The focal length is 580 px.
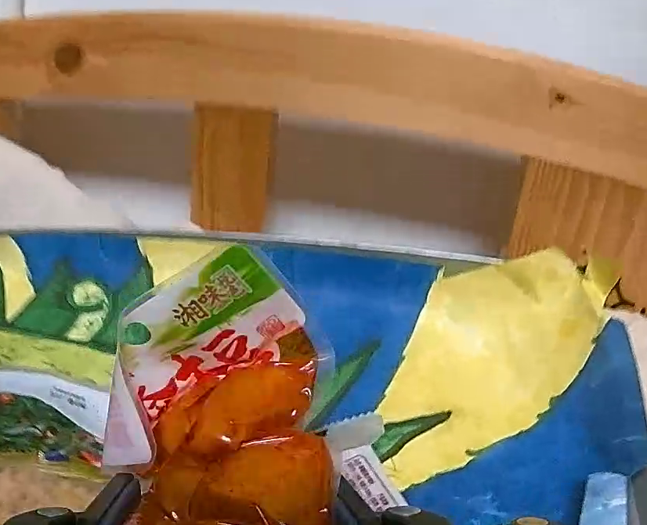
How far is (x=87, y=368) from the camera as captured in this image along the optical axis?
25.3cm

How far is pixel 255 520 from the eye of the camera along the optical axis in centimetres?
11.0

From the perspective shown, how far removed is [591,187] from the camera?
305mm

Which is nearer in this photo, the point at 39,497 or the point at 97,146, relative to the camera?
the point at 39,497

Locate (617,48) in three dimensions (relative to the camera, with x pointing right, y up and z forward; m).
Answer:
(0.198, 0.146, 0.336)

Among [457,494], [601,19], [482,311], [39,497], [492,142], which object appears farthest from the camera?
[601,19]

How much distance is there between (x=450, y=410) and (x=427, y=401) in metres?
0.011

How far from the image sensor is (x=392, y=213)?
1.129 ft

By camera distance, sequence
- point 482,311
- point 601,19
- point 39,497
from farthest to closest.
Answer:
point 601,19 > point 482,311 > point 39,497

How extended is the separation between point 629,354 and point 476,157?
146mm

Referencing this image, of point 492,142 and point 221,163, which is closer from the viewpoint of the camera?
point 492,142

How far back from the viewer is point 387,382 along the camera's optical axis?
0.257m

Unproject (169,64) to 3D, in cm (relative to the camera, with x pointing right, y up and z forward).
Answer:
(-8.4, 11.7, 31.7)

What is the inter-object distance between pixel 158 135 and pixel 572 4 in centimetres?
28.1

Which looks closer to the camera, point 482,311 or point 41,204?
point 482,311

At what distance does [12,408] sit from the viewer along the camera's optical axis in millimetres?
208

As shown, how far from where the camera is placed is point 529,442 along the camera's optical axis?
228mm

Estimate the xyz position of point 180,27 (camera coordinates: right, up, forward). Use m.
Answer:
(-0.076, 0.136, 0.309)

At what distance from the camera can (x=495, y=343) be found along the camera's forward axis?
26.5 cm

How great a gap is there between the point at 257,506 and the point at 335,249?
0.608 ft

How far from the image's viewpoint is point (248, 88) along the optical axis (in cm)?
31.6

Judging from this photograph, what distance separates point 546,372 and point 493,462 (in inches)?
2.04

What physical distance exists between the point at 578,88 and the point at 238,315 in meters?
0.241
